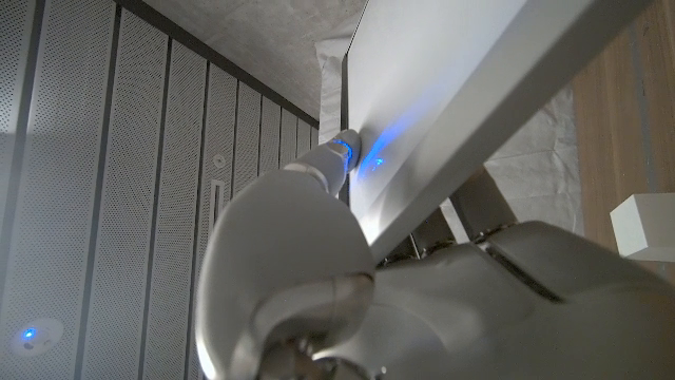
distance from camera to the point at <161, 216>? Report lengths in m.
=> 1.14 meters
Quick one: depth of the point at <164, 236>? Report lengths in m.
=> 1.14 meters
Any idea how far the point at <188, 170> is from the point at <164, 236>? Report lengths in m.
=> 0.33 meters
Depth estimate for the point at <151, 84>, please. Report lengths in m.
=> 1.13 meters
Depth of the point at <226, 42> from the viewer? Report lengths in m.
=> 1.33 meters
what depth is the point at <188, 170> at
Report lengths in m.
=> 1.25 meters
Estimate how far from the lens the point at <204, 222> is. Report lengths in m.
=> 1.31 meters
